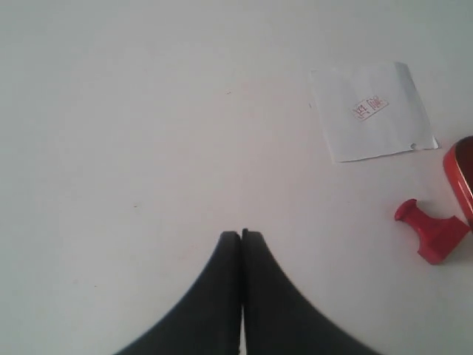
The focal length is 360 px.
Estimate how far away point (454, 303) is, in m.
0.310
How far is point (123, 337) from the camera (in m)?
0.295
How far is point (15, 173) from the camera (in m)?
0.355
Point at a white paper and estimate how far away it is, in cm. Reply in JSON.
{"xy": [372, 111], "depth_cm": 39.5}
